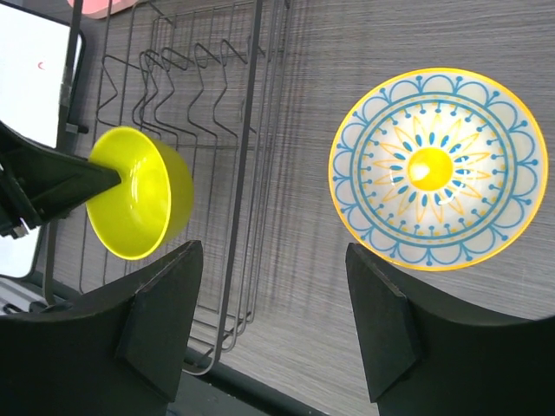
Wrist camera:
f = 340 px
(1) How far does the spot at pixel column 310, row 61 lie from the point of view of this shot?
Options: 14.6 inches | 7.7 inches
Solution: 14.6 inches
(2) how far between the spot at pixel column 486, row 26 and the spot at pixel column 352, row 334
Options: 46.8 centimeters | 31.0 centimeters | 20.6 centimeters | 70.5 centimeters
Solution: 31.0 centimeters
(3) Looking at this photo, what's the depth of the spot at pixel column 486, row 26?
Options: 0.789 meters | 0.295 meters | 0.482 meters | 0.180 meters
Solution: 0.295 meters
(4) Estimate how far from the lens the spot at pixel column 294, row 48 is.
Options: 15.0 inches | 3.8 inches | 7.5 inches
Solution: 15.0 inches
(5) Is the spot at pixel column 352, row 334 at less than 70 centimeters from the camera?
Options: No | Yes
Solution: Yes
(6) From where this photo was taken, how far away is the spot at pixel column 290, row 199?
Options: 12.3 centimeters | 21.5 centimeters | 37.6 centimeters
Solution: 37.6 centimeters
